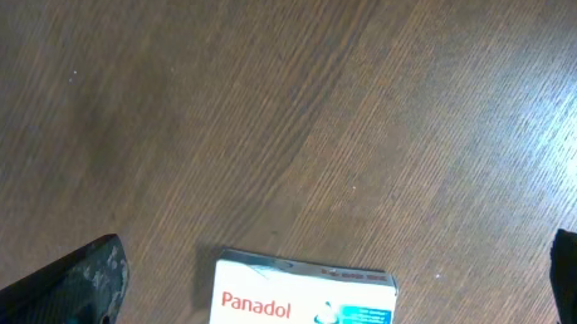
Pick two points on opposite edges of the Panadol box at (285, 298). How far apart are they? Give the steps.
True span ≈ 11.9 cm
Opposite edges: (214, 289), (392, 312)
Span in the image = √((392 − 214)² + (312 − 289)²) = 179 px
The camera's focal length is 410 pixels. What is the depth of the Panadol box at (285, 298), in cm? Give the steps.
Distance from the camera = focal length × true span / span in the image = 410 × 11.9 / 179 = 27.3 cm
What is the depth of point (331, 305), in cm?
26.5
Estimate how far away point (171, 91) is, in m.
0.294
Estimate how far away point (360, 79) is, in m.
0.287
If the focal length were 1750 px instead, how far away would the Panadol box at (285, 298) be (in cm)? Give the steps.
Distance from the camera = focal length × true span / span in the image = 1750 × 11.9 / 179 = 116.3 cm
